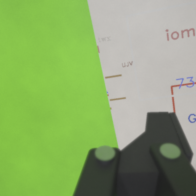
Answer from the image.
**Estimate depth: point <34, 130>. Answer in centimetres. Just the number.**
20.7

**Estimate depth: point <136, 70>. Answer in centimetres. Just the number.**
16.5

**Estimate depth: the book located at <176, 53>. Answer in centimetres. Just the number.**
15.7

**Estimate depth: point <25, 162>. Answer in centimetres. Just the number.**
22.1

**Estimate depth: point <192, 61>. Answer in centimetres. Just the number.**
15.8

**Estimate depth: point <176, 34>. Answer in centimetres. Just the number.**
15.3

